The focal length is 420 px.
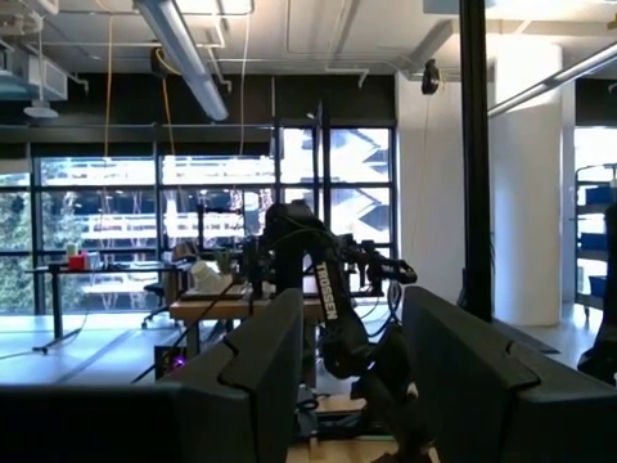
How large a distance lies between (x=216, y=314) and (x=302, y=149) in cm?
313.0

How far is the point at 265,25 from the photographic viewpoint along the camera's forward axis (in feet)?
12.144

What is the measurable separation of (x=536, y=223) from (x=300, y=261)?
179.15 inches

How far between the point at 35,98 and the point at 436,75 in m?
4.170

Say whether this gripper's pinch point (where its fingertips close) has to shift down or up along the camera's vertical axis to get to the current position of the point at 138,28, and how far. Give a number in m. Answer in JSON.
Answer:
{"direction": "up", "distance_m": 1.831}

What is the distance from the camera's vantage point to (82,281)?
15.493 ft

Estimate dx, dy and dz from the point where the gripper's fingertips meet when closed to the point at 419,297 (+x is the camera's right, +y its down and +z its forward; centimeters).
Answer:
(1.3, -0.5, -1.3)

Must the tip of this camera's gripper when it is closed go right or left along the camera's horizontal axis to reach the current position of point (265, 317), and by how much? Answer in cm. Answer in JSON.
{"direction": "left", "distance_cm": 2.1}

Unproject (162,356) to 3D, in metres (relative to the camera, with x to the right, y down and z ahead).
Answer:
(-0.899, 0.773, 2.572)

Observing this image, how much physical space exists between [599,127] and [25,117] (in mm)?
6426

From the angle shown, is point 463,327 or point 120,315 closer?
point 463,327

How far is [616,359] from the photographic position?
0.740 metres

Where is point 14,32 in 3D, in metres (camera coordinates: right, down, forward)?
(-2.252, -1.524, 3.224)

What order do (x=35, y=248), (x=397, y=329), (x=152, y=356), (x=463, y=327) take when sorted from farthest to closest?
(x=35, y=248) > (x=152, y=356) > (x=397, y=329) > (x=463, y=327)

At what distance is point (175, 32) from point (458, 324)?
3.363 m

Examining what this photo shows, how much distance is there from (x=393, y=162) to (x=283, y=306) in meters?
4.943

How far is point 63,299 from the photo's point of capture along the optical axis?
471.4cm

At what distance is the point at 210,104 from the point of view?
4.276m

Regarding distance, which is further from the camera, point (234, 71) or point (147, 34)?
point (234, 71)

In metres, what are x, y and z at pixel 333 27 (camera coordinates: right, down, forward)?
(0.229, -1.857, 3.793)

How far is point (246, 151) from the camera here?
4.768m

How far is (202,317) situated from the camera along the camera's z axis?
6.557 feet

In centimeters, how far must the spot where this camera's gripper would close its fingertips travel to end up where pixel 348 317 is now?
56.3

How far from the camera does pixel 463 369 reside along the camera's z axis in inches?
2.78

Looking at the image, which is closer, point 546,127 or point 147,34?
point 147,34

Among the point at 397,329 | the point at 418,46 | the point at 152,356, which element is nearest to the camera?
the point at 397,329

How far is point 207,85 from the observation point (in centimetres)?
384.8
